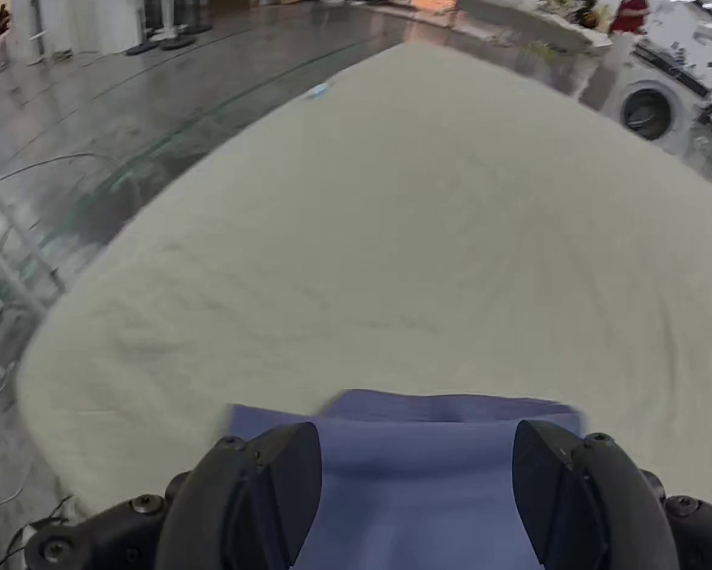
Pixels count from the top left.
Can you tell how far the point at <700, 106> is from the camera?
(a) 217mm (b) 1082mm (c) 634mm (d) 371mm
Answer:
b
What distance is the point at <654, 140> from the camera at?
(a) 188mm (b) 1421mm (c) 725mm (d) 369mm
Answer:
b
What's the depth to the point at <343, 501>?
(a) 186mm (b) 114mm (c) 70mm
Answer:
a
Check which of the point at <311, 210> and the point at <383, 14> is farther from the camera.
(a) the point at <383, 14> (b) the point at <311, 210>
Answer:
a
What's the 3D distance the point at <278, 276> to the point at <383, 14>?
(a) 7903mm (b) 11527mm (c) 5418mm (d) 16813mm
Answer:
c
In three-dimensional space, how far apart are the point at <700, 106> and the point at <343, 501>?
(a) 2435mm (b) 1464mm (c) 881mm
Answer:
a
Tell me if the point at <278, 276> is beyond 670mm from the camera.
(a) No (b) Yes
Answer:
a
